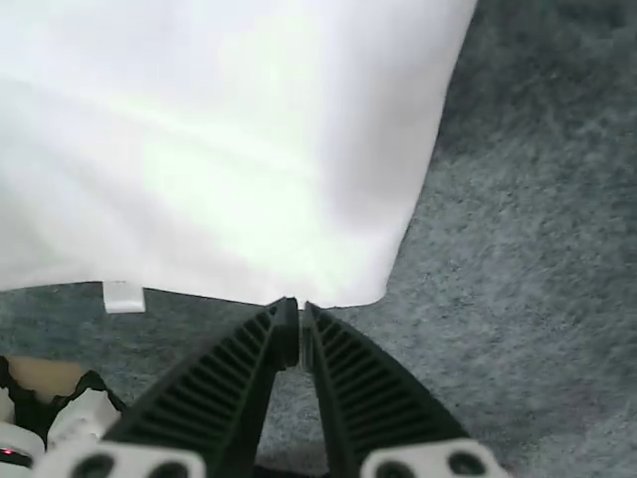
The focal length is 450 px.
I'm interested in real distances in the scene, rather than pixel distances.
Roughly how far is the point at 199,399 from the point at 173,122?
4.08 inches

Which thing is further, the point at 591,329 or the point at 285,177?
the point at 591,329

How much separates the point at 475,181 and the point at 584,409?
162mm

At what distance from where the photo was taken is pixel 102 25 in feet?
0.459

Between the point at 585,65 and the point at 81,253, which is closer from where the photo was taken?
the point at 585,65

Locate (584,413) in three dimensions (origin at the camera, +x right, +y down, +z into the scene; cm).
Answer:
(14.2, 9.7, 25.0)

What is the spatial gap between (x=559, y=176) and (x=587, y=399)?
142mm

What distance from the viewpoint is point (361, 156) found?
0.166 meters

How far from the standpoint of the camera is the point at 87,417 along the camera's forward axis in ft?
0.720

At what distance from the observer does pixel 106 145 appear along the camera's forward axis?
6.35 inches

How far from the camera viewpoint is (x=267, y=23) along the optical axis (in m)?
0.141

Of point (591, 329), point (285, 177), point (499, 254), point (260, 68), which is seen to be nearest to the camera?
point (260, 68)

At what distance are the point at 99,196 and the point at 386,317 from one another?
13.2 centimetres

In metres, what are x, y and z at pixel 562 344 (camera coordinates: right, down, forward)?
(0.115, 0.051, 0.221)

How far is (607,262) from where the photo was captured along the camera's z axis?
0.643ft

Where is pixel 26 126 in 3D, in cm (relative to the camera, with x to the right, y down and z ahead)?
(-10.5, -3.9, 15.6)

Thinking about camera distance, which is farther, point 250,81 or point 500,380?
point 500,380

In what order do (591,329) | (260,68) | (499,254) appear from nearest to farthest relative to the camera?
(260,68) → (499,254) → (591,329)

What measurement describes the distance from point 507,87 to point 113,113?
13.5cm

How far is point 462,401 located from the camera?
9.54 inches

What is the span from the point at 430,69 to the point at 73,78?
0.118 meters

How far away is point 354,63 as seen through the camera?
0.148m

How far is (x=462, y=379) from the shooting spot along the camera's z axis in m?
0.234
